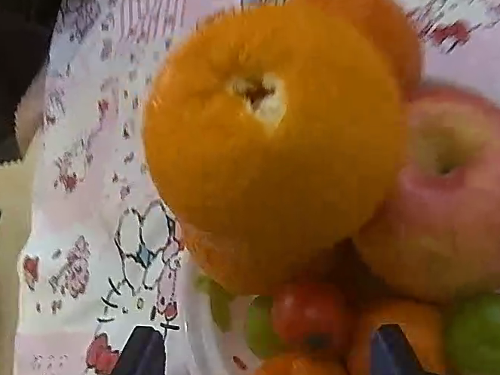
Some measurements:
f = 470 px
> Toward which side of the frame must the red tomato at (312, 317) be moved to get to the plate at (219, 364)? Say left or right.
left
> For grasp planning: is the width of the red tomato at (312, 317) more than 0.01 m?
yes
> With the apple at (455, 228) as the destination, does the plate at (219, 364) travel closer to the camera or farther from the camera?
closer
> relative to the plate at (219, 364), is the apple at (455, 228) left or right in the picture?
right
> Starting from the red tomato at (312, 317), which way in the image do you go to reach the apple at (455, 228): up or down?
up
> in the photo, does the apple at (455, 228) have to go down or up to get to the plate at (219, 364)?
down
